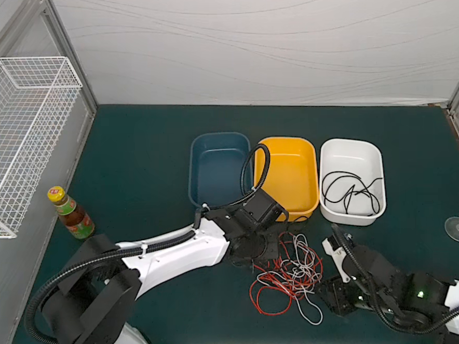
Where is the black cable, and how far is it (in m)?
(370, 194), 1.018 m
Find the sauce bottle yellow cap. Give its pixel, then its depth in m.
(80, 225), 0.887 m
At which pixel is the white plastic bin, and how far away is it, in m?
(352, 192), 1.005 m
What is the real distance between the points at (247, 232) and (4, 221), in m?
0.372
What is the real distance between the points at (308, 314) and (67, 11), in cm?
95.2
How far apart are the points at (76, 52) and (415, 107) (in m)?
1.073
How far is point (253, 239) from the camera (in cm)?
66.5
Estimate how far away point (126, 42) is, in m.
1.074
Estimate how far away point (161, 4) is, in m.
0.990
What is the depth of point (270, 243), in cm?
78.1
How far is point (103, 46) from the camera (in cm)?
108.5
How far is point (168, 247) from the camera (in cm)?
51.4
